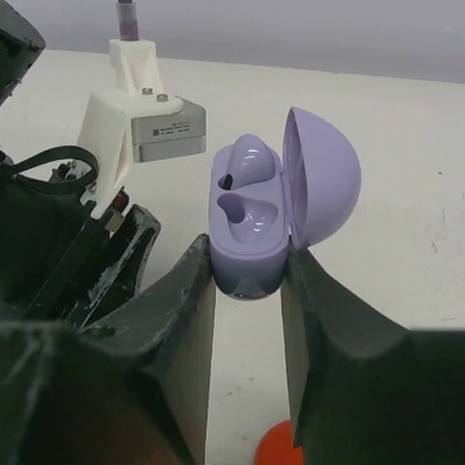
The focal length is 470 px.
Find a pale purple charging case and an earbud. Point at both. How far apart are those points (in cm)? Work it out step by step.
Pale purple charging case: at (309, 199), depth ≈ 10.6 cm
Earbud: at (250, 157), depth ≈ 13.1 cm
Difference across the image ≈ 1.8 cm
Depth difference = 13.1 - 10.6 = 2.5 cm
Distance = √(difference across the image² + depth difference²) = √(1.8² + 2.5²) = 3.1 cm
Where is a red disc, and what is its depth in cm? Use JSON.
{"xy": [278, 457], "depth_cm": 24.2}
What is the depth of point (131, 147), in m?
0.212
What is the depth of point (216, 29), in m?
0.630
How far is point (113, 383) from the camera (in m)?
0.046
